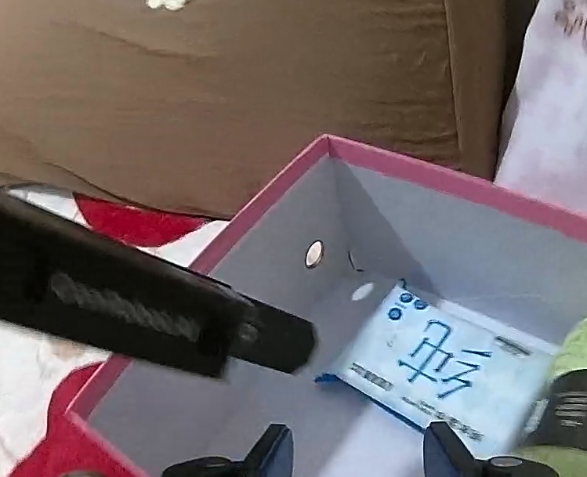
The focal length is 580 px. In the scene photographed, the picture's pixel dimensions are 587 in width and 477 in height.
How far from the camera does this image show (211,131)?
456mm

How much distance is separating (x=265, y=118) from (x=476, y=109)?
0.15 metres

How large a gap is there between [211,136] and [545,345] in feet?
0.95

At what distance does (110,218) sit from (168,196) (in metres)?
0.07

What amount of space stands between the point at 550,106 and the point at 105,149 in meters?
0.38

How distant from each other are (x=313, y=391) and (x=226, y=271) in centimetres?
10.1

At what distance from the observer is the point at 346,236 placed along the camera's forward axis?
416 mm

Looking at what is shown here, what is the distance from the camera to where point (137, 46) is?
1.570 ft

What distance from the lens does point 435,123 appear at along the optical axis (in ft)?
1.23

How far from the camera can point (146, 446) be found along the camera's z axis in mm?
296

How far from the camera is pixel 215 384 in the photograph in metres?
0.34

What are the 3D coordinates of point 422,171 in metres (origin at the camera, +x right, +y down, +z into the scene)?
(0.072, -0.038, 0.326)

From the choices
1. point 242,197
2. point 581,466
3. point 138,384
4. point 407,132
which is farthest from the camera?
point 242,197

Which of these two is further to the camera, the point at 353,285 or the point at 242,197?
the point at 242,197

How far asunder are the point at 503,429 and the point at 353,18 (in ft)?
0.89

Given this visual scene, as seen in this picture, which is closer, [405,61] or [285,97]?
[405,61]

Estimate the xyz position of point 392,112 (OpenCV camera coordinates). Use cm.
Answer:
(6.4, -8.4, 38.0)

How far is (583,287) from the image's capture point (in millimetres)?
299

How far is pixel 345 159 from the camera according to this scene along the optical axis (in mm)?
359

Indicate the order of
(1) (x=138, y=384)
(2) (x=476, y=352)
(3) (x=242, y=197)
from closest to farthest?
(1) (x=138, y=384), (2) (x=476, y=352), (3) (x=242, y=197)

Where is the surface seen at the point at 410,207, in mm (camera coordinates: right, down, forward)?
(71, -19, 355)

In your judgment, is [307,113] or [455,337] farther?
[307,113]

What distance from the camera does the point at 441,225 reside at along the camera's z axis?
349 mm
